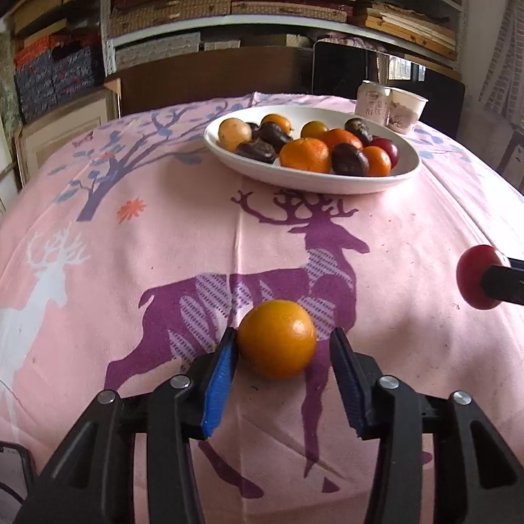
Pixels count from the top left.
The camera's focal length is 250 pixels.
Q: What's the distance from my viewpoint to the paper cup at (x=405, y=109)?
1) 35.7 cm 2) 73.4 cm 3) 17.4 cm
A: 1)
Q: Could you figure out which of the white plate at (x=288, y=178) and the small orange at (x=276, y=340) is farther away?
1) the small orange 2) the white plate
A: 2)
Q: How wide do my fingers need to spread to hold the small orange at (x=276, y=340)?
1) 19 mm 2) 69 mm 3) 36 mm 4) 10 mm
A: 3)
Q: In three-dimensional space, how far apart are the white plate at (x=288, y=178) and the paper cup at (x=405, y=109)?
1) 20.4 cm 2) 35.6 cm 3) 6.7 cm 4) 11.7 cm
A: 2)
